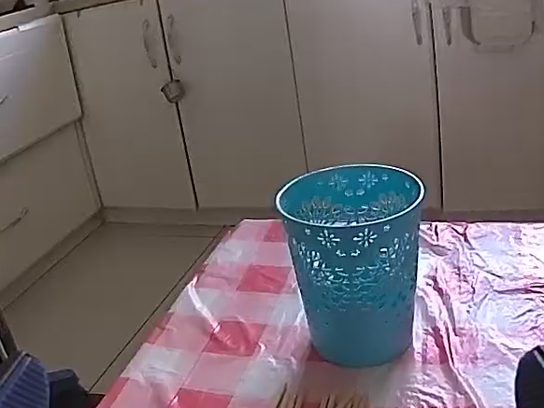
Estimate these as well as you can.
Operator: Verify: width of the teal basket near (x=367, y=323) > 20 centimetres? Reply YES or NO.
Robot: NO.
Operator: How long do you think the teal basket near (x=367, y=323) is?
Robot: Around 19.5 centimetres.
